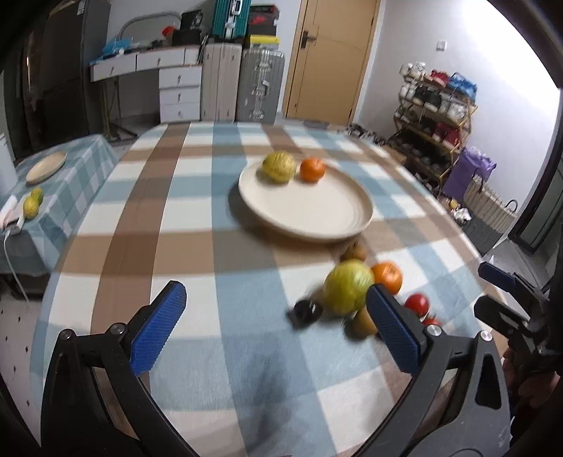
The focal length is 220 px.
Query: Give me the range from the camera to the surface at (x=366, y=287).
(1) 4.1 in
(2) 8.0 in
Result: 2
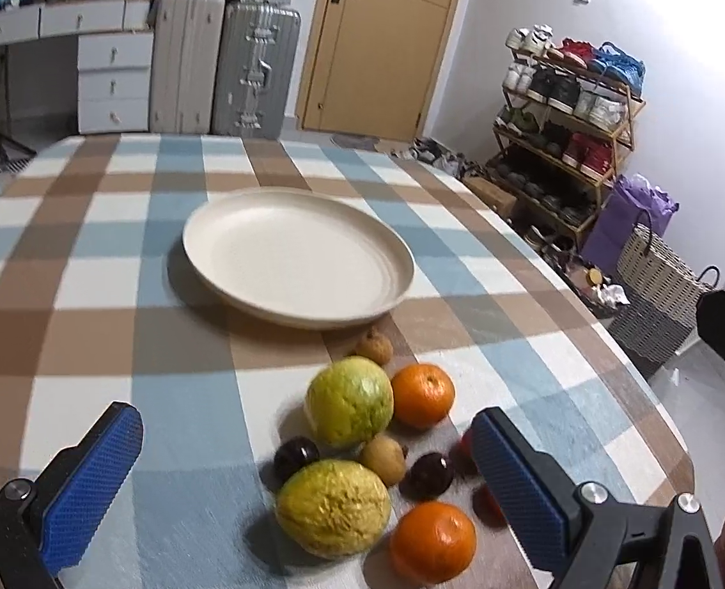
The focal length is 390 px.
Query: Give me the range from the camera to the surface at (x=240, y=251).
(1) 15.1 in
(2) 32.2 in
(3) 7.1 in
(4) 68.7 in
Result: 1
